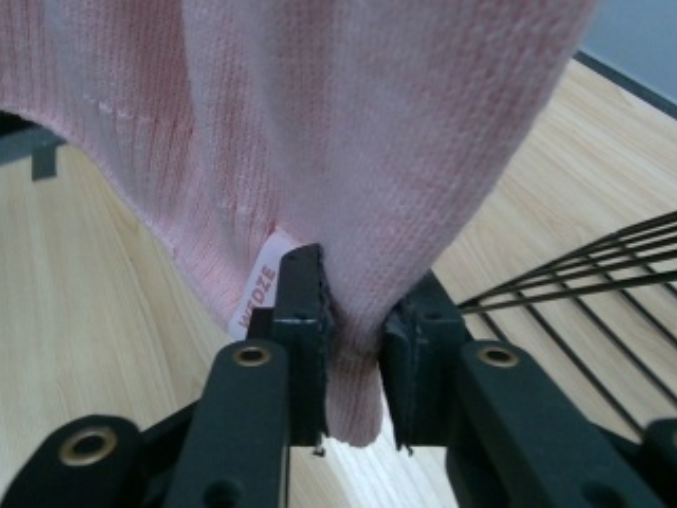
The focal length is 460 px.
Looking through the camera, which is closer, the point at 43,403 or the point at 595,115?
the point at 43,403

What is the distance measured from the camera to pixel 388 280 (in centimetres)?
8.7

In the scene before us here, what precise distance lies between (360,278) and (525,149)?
0.370 metres

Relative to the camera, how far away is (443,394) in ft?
0.260

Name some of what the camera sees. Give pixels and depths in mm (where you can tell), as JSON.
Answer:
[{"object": "small white label", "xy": [254, 291], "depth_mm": 160}, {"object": "pink beanie", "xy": [286, 128]}]

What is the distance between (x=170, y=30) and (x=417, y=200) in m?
0.098

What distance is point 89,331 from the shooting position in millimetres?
297

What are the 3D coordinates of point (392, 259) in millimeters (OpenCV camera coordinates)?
(10, 1, 85)

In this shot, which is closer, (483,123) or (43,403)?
(483,123)

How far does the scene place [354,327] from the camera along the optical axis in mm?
94

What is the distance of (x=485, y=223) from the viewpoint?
358 mm

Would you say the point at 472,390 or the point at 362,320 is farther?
the point at 362,320

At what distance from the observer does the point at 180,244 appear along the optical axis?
170 millimetres

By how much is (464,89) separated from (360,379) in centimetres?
6.4

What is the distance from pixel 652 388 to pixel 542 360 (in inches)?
2.42

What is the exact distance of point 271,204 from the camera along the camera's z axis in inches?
5.46

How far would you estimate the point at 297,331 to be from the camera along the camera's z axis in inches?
3.01

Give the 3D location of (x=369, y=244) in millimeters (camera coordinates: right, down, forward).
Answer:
(6, -2, 86)
